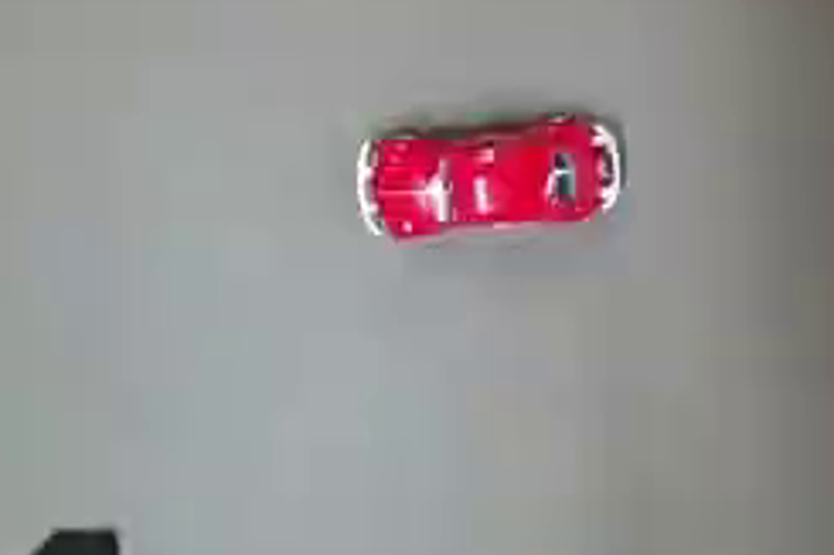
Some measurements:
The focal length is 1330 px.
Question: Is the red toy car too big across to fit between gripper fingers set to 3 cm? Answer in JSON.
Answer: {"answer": true}

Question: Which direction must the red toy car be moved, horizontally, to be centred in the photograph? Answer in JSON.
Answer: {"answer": "left"}

